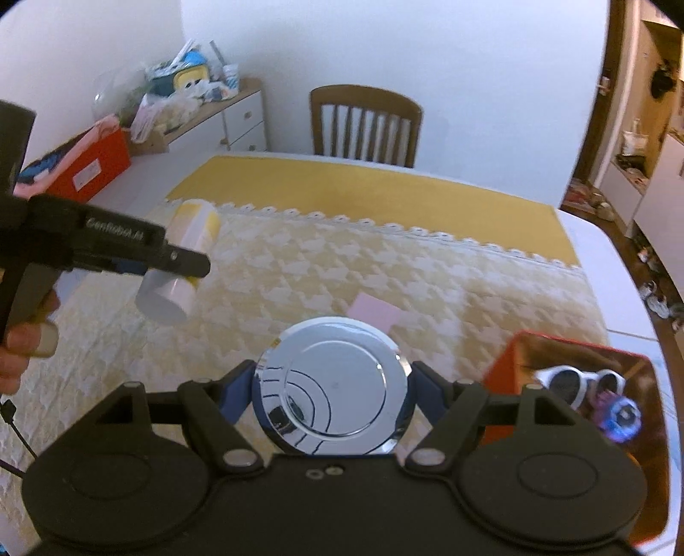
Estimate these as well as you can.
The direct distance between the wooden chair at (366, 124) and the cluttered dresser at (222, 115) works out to 51.7 cm.
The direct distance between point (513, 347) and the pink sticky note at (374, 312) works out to 12.8 cm.
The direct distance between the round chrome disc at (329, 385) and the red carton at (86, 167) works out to 70.6 cm.
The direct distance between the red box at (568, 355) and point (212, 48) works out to 139.1 cm.
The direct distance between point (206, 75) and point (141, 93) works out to 24.9 cm.
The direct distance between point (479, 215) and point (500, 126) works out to 81.2 cm.
